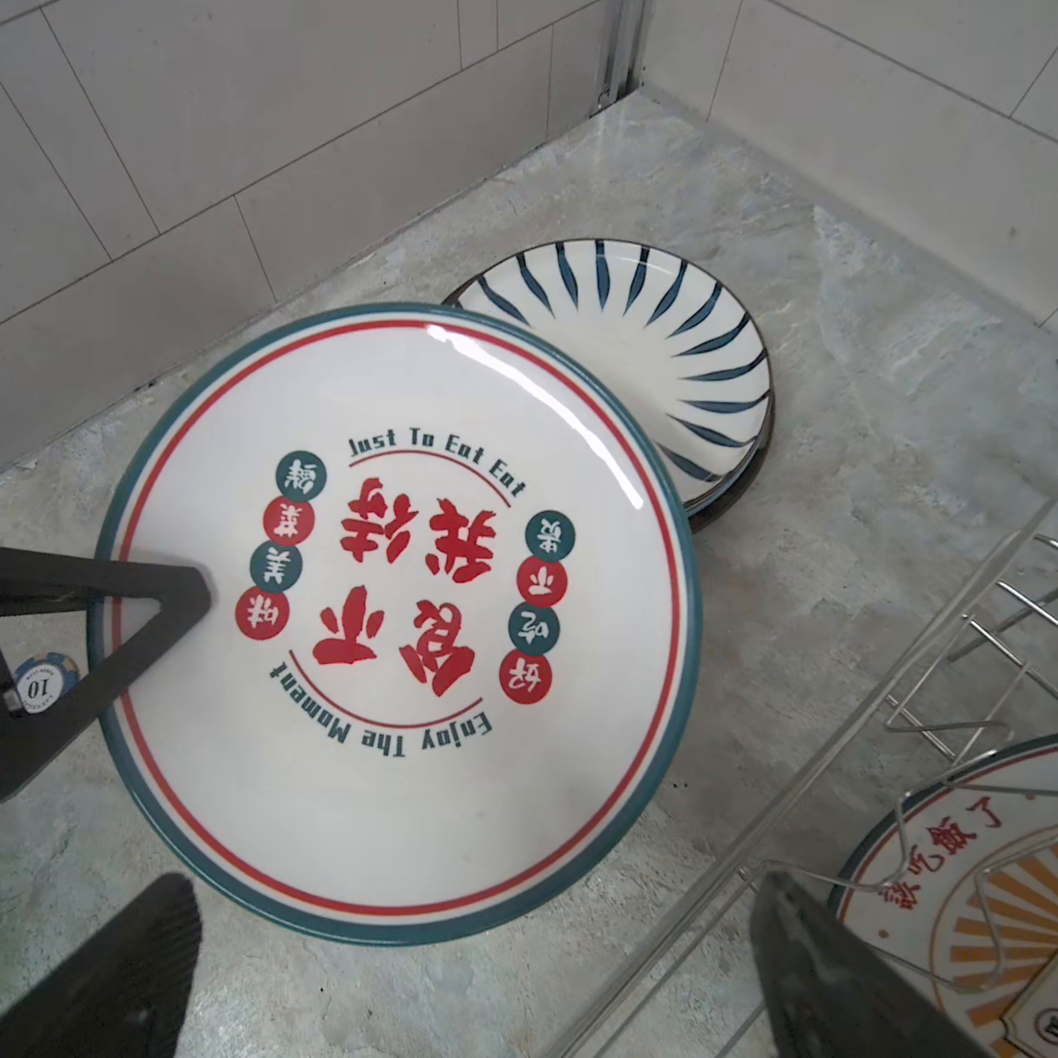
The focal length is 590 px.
The straight-line distance between the chosen plate at (398,740) and the striped plate at (633,310) is 301 millimetres.
The breadth of the chosen plate at (398,740) is about 183 millimetres.
